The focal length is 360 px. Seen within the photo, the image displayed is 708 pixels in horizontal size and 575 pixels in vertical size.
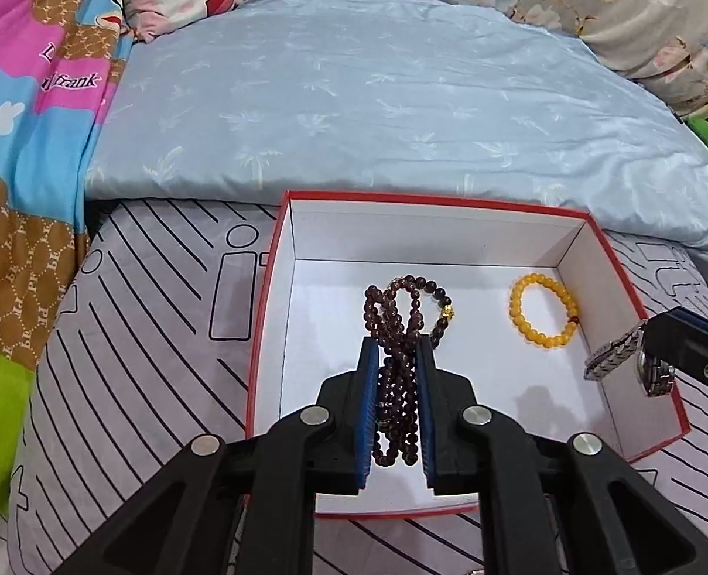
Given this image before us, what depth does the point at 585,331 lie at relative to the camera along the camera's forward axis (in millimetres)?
238

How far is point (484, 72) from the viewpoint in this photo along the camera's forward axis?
0.49m

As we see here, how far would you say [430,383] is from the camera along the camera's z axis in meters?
0.09

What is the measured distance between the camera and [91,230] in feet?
0.95

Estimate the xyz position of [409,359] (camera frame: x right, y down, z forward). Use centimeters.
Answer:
(1.9, 2.6, 12.5)

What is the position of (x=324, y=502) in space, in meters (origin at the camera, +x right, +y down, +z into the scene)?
(-0.019, 0.116, 0.169)

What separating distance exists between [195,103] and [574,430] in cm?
46.8

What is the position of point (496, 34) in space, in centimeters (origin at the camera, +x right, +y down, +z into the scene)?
(33.0, -60.3, 65.6)

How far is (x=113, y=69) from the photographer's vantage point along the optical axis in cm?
37.8

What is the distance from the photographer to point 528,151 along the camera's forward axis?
33.0cm

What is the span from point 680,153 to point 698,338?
0.67m

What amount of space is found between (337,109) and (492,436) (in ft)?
1.17

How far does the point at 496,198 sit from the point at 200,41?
57.5 cm

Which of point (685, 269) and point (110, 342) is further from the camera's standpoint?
point (685, 269)

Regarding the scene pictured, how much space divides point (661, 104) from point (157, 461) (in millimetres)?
1303

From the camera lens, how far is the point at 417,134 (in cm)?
33.0

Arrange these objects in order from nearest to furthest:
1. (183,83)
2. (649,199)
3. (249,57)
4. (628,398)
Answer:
(628,398) → (649,199) → (183,83) → (249,57)

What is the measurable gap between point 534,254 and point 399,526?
0.23 meters

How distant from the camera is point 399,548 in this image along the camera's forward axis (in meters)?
0.16

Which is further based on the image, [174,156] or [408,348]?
[174,156]

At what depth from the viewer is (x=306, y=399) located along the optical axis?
0.676ft

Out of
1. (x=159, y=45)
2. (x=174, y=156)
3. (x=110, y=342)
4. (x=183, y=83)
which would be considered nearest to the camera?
(x=110, y=342)

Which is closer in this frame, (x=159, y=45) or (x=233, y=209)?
(x=233, y=209)
